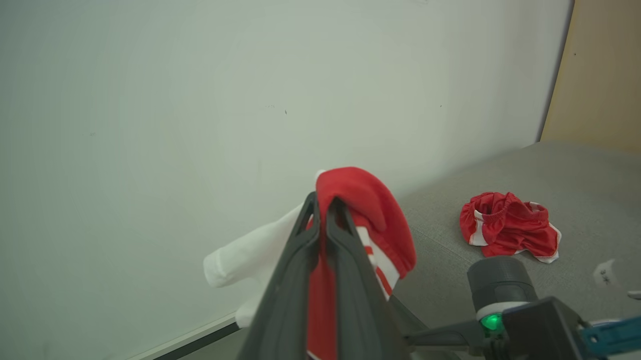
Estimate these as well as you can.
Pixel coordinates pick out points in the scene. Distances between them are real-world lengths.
Input: Measure the straight-line distance from the spot at pixel [365, 144] to the spot at pixel [208, 44].
Output: 45.5 centimetres
Input: Is the spot at pixel [542, 242] nearer the camera than the spot at pixel [300, 148], or is it the reverse?
Output: the spot at pixel [542, 242]
Input: What's the z-distance of the spot at pixel [365, 144] from the camera?
Output: 70.9 centimetres
